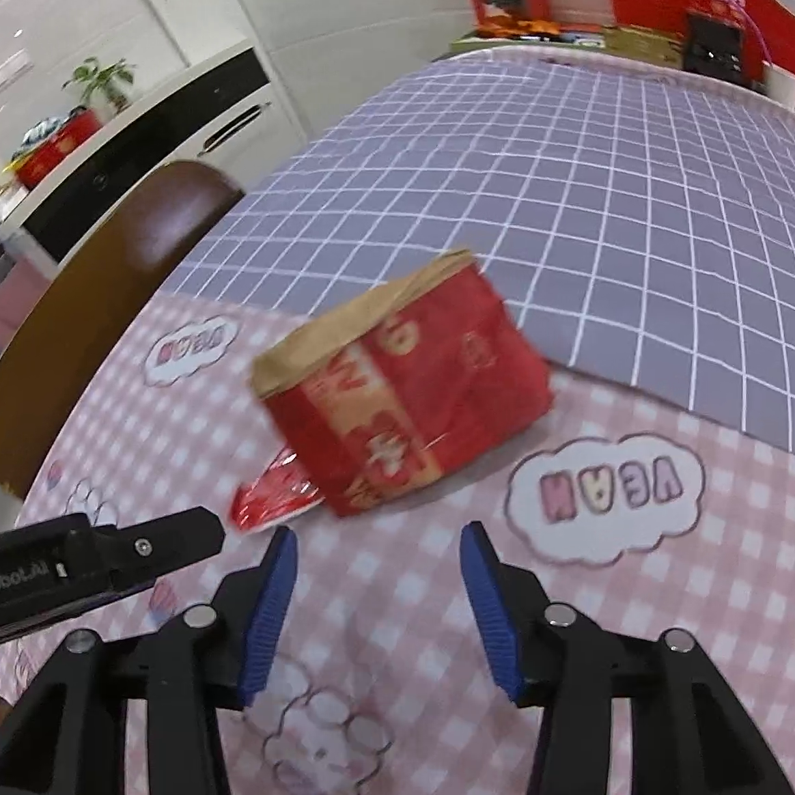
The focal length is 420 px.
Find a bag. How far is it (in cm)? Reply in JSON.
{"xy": [414, 383], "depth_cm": 17.9}
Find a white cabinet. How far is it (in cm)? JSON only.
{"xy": [154, 110], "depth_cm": 76.1}
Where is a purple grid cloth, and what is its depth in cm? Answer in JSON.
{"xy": [646, 199], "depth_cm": 23.9}
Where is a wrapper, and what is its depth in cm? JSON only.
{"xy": [274, 496], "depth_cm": 21.2}
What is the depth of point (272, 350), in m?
0.166
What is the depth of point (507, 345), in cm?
18.4
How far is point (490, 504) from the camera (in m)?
0.180
